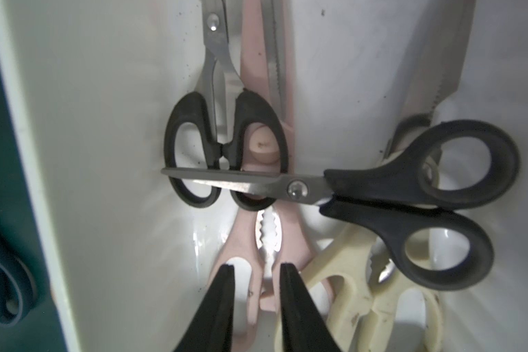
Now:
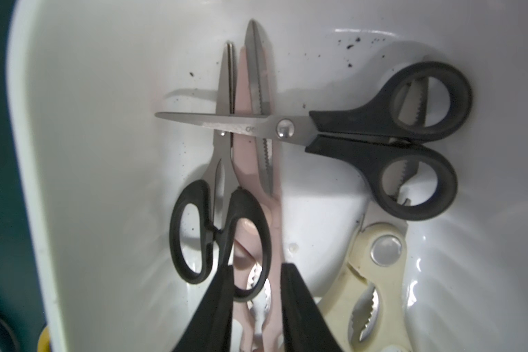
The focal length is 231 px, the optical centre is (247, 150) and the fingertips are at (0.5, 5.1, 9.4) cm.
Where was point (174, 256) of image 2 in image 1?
[174, 183]
